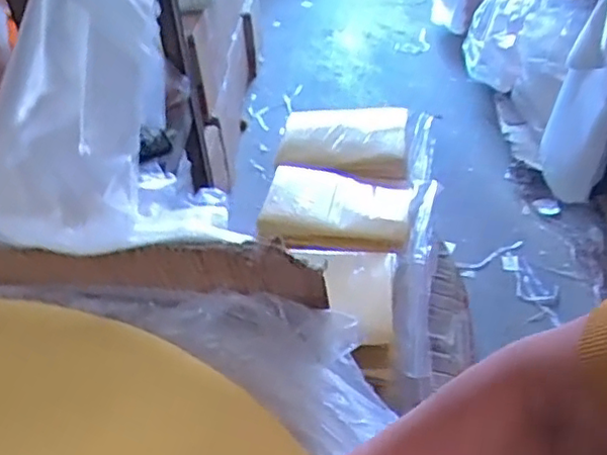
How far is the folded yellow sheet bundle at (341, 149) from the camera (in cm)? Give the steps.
Edge pixels: (278, 146), (407, 146)
True span ≈ 20.7 cm
Apparent span = 407 − 278 = 129 px
Focal length ≈ 640 px
Depth = focal length × true span / apparent span = 640 × 20.7 / 129 = 102.7 cm
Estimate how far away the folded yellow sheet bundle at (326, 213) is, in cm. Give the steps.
Edge pixels: (263, 204), (410, 226)
True span ≈ 21.5 cm
Apparent span = √((410 − 263)² + (226 − 204)²) = 149 px
Depth = focal length × true span / apparent span = 640 × 21.5 / 149 = 92.3 cm
